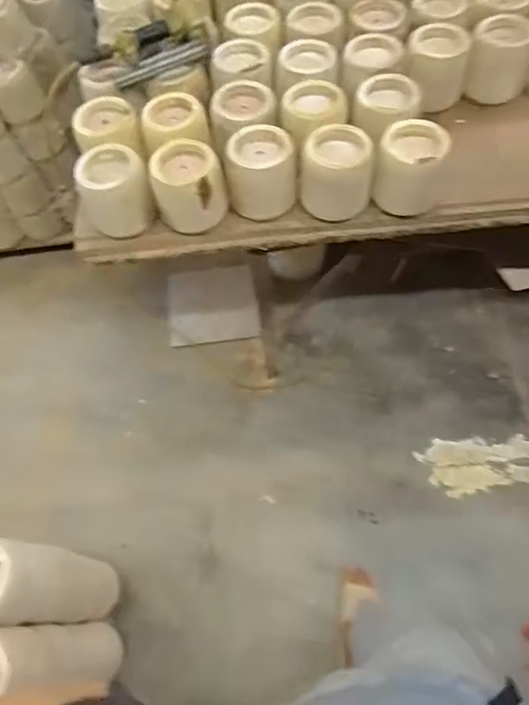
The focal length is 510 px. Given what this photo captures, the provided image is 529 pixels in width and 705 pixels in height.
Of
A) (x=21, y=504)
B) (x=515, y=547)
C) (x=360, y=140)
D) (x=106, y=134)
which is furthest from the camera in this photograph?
(x=21, y=504)

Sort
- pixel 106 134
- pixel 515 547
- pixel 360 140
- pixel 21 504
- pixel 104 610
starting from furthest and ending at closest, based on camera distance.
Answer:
pixel 21 504 → pixel 515 547 → pixel 104 610 → pixel 106 134 → pixel 360 140

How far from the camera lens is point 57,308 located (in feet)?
5.414

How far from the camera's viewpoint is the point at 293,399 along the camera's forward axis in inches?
58.00

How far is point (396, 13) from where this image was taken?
3.458 ft

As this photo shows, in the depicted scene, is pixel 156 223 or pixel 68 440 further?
pixel 68 440

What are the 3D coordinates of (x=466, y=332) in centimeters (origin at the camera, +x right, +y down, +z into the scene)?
(60.7, -5.9, 153.2)

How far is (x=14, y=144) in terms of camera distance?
139.1cm

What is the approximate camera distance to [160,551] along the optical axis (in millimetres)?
1355

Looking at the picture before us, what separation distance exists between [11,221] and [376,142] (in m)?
1.192

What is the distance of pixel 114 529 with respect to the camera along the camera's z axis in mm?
1398

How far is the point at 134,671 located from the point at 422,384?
3.503 feet

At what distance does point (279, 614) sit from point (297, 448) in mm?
418

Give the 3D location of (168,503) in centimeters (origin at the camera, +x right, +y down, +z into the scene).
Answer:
(-26.8, 42.2, 142.3)

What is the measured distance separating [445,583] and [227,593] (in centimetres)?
55.2

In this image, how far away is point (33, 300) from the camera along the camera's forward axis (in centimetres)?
166.2

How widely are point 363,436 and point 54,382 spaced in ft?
3.174

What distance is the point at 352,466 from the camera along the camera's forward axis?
1.376m

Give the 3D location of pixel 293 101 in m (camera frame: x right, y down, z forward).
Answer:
(0.054, -0.471, 0.956)

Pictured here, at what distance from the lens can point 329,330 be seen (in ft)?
5.026

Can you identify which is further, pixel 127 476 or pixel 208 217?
pixel 127 476

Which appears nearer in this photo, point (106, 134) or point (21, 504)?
point (106, 134)

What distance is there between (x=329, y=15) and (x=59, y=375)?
123.0 centimetres
